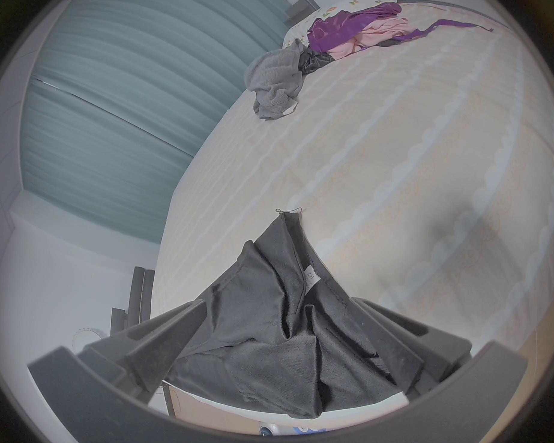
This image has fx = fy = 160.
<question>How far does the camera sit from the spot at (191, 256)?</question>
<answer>15.6 in.</answer>
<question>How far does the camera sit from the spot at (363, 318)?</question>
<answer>2.7 in.</answer>
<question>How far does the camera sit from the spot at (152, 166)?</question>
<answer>51.7 in.</answer>
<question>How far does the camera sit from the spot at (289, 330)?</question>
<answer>4.8 in.</answer>
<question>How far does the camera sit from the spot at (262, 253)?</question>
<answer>7.5 in.</answer>
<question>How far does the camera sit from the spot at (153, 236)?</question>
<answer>80.0 in.</answer>
